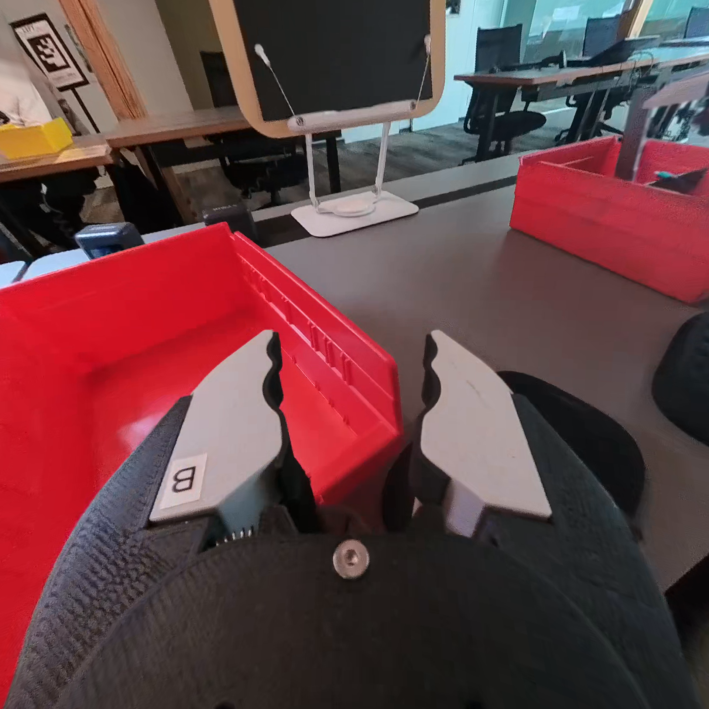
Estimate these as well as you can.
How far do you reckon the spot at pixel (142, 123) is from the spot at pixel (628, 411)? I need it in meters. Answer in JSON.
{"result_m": 2.275}

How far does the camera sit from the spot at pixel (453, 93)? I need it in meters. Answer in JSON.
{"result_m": 4.518}

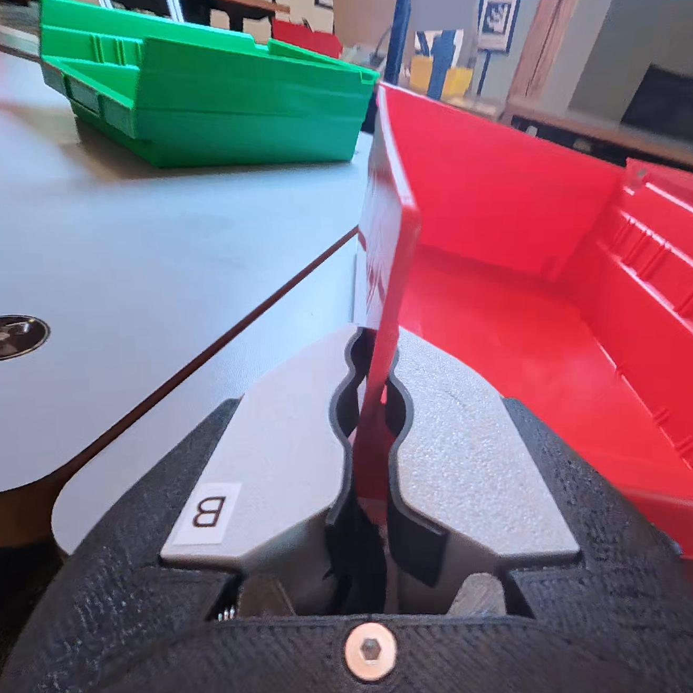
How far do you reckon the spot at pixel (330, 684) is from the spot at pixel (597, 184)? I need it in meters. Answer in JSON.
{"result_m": 0.389}

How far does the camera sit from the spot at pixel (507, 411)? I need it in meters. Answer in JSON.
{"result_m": 0.094}

